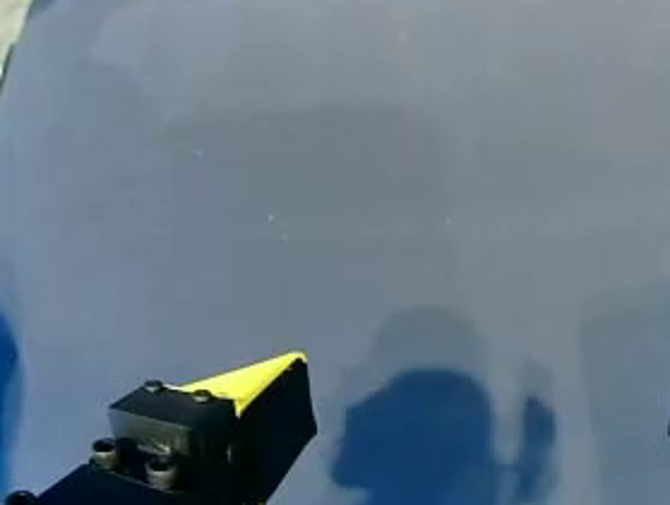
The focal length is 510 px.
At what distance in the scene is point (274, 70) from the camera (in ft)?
1.173

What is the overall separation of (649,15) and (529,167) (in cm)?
17.6

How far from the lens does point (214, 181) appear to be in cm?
35.0

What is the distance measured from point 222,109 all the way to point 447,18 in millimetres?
182

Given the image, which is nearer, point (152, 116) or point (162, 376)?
point (162, 376)

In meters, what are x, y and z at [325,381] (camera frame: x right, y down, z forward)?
(-0.009, 0.080, 0.312)

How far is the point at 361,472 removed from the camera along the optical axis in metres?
0.299

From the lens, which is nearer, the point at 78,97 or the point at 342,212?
the point at 342,212

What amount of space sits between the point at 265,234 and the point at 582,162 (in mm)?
218

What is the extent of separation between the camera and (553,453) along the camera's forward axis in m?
0.277

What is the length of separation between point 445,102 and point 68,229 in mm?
309

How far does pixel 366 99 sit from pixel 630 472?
30.8 cm

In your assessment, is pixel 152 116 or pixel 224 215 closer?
pixel 224 215

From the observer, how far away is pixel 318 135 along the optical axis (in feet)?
1.119

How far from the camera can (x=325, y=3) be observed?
362 millimetres

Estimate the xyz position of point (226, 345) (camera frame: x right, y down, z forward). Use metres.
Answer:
(-0.074, 0.061, 0.328)

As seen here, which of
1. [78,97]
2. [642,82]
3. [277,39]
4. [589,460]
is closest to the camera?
[589,460]

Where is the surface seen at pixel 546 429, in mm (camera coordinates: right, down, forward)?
(122, 113, 281)

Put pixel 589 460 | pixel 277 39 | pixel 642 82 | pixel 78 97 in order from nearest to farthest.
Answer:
1. pixel 589 460
2. pixel 642 82
3. pixel 277 39
4. pixel 78 97

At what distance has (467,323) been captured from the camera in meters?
0.301

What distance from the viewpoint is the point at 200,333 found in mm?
333

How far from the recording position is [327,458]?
0.304 metres

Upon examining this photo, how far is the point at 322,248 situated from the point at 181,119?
0.151 meters
